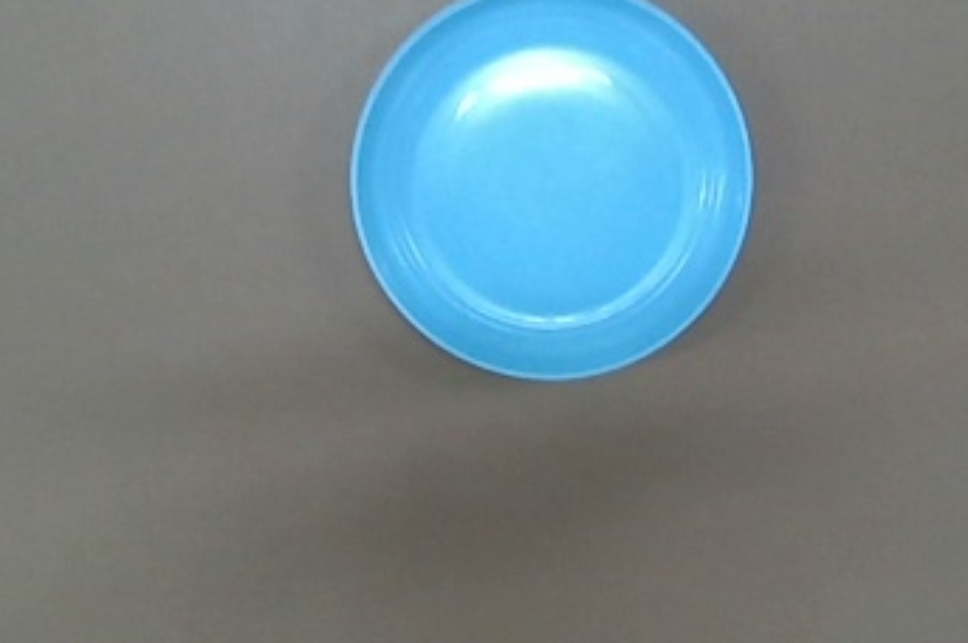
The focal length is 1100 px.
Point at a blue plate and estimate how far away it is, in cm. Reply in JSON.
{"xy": [554, 179], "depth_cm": 55.4}
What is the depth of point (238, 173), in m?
0.554
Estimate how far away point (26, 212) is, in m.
0.553
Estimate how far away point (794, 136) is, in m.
0.563
